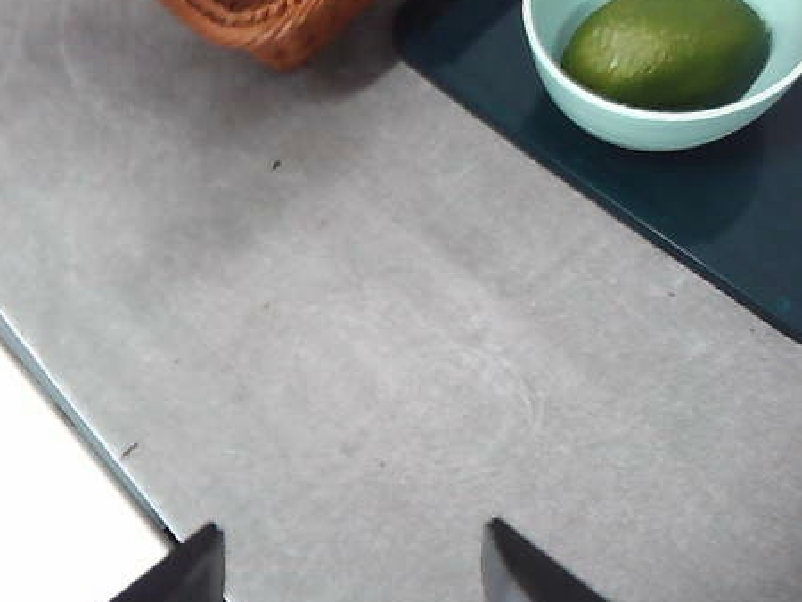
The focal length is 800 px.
[INFO] side offset from the fingertips to the avocado located at x=665, y=41: 12.6 centimetres right
[INFO] sensor-to-avocado located at x=665, y=41 distance: 32.4 centimetres
